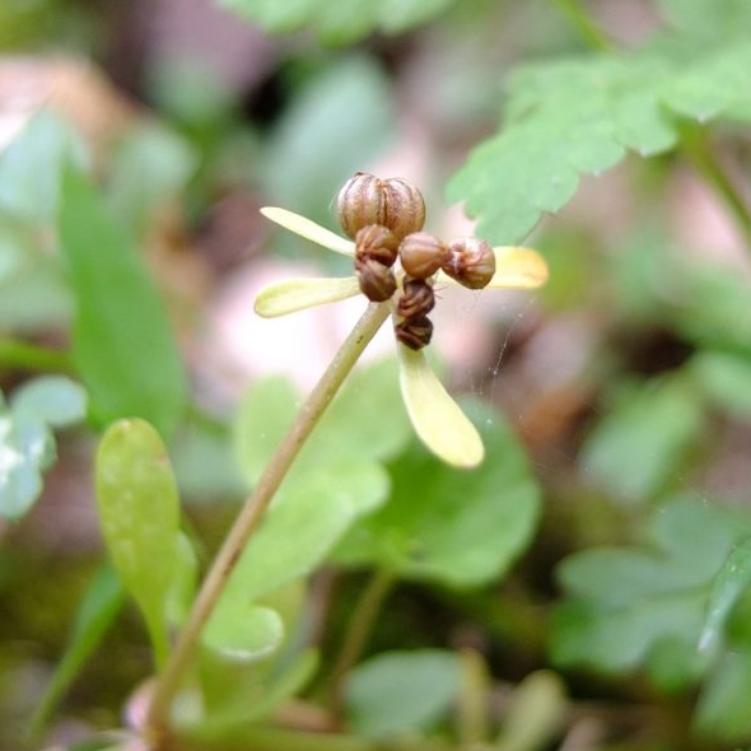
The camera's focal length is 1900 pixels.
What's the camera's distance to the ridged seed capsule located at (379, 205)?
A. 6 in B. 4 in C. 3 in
C
